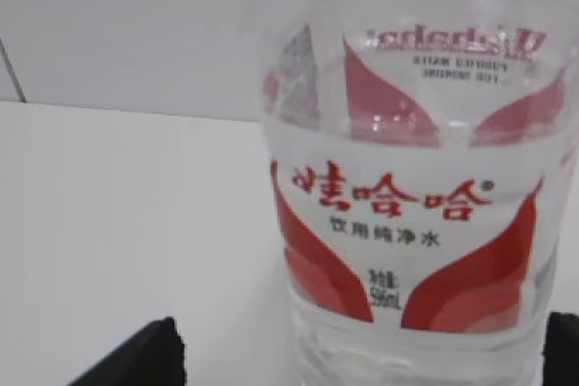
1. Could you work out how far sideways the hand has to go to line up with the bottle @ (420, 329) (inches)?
right 0.5
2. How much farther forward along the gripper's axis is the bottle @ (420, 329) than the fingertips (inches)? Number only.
0.4
